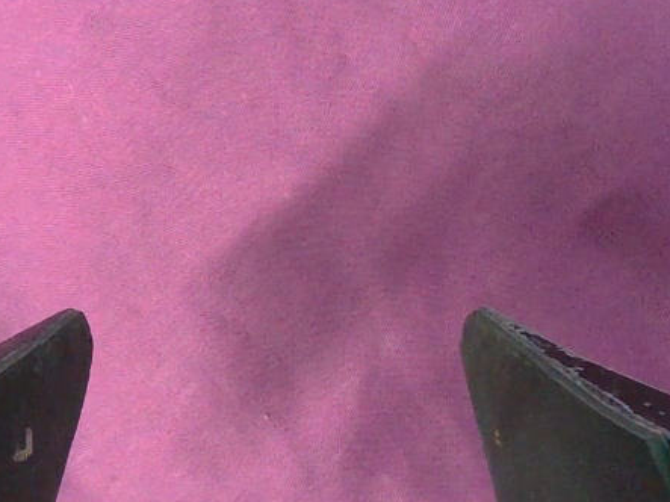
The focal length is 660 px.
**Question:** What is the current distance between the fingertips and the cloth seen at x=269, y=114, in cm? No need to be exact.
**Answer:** 7 centimetres

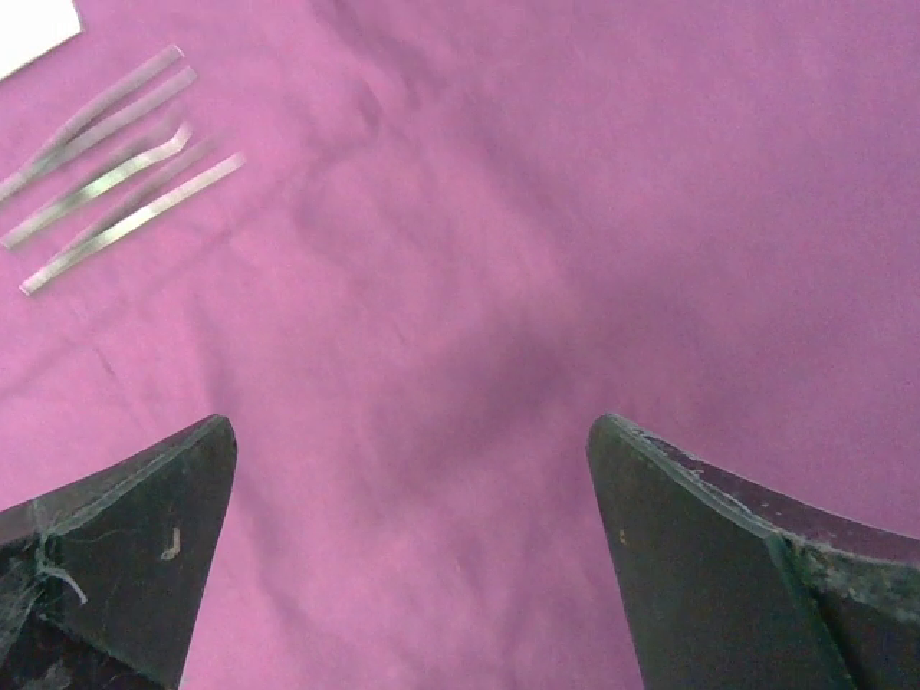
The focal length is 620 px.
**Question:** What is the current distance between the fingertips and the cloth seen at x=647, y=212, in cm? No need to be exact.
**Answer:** 19 centimetres

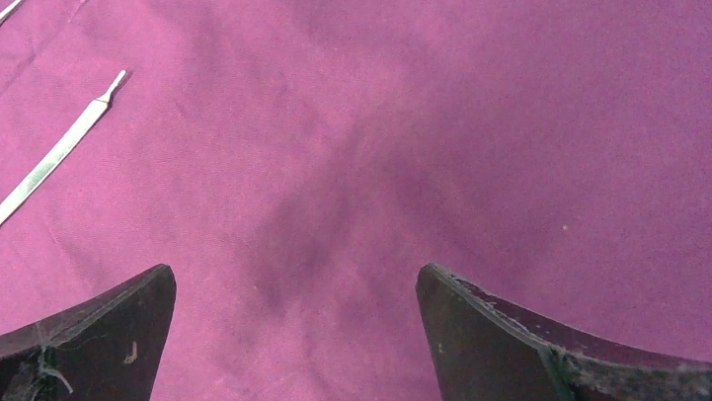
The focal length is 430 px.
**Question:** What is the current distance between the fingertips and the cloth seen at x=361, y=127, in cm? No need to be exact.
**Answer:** 10 centimetres

